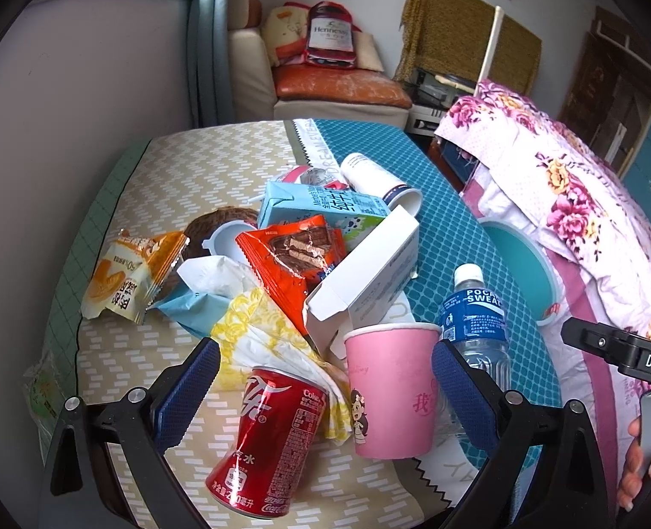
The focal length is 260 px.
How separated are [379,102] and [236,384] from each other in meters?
1.195

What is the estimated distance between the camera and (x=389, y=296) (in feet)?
0.711

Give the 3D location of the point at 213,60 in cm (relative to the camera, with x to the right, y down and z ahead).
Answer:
(-41.4, -76.2, 68.9)

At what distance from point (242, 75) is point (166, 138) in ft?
2.150

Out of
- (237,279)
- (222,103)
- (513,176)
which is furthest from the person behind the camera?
(222,103)

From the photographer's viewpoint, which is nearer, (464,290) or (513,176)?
(464,290)

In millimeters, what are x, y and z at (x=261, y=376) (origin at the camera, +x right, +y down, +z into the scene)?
(-37, 65, 139)

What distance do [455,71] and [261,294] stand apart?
1988mm

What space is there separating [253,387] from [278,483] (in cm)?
6.0

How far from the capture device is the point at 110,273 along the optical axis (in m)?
0.177

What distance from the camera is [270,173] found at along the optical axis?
1.088 feet

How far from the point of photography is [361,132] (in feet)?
1.461

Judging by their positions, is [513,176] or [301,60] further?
[301,60]

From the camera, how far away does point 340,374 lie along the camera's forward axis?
0.172 meters

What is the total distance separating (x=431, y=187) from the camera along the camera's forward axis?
0.364 m

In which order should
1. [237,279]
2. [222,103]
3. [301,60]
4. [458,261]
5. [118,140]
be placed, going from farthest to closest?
[301,60], [222,103], [118,140], [458,261], [237,279]

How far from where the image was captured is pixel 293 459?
11.9cm

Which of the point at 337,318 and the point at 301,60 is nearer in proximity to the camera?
the point at 337,318

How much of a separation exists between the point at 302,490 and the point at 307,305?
135mm

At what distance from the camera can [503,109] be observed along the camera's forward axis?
0.606 meters

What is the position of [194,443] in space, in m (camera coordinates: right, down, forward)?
(-0.097, 0.131, 0.142)

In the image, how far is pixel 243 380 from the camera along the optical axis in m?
0.166

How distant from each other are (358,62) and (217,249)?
4.739 feet
